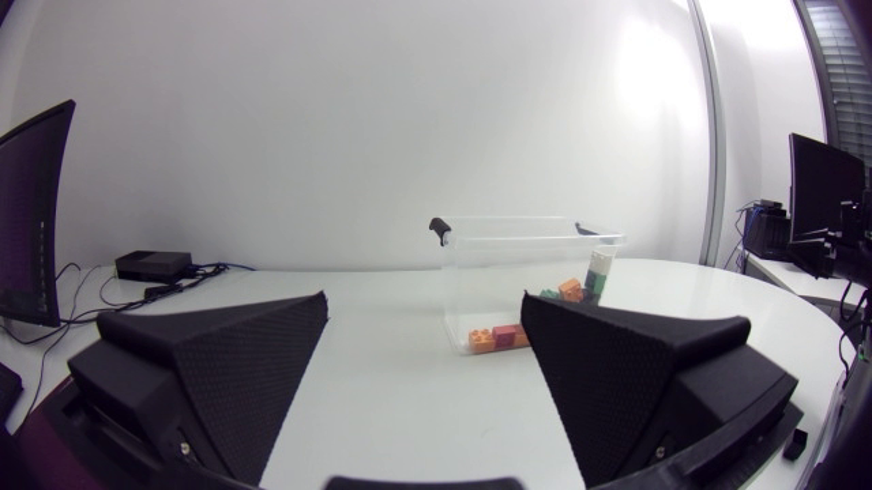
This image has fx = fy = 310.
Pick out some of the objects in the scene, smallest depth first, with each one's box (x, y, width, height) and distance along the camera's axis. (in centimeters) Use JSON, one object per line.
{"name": "clear plastic bin", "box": [431, 216, 194, 138], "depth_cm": 38.1}
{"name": "orange toy brick", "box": [559, 278, 24, 24], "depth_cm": 41.2}
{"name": "orange toy brick", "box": [469, 329, 27, 25], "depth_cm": 41.2}

